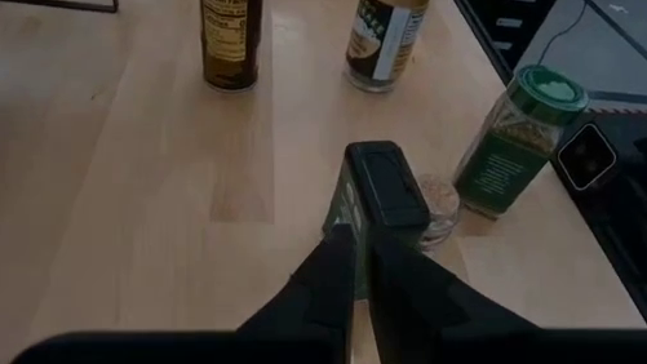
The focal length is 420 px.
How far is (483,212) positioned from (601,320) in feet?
0.337

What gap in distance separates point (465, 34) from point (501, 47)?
28.0 centimetres

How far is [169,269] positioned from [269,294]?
6.2cm

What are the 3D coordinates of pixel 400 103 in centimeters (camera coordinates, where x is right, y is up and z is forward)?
(7.4, 7.4, 39.7)

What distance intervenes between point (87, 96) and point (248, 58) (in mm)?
134

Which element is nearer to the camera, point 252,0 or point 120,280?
point 120,280

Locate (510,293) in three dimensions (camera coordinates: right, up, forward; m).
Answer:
(0.126, -0.075, 0.283)

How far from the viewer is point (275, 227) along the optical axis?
0.285m

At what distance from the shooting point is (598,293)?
11.61 inches

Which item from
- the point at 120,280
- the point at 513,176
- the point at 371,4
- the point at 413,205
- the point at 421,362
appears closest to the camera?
the point at 421,362

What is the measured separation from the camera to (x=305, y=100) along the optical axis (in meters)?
0.377

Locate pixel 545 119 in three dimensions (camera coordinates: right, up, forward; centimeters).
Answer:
(13.4, 3.8, 25.0)

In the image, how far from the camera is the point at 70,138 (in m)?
0.303

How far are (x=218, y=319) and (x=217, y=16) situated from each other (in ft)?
0.716

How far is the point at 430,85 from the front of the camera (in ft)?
1.391

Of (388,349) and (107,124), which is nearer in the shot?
(388,349)

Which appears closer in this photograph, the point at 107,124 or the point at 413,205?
the point at 413,205

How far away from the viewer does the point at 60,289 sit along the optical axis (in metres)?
0.233

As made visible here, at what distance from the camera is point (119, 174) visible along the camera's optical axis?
0.952 ft

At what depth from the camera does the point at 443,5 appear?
0.550 m

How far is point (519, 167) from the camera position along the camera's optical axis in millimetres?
277

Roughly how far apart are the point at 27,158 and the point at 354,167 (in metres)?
0.230

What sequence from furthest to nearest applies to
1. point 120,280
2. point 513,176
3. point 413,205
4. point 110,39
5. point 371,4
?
point 110,39 > point 371,4 > point 513,176 > point 120,280 > point 413,205
